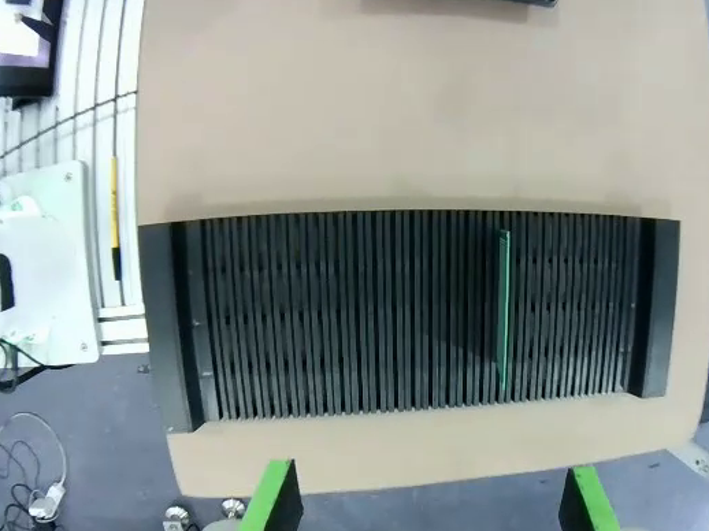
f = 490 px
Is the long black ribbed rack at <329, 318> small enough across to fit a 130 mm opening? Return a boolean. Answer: False
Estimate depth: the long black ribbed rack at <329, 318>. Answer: Roughly 40.9 cm
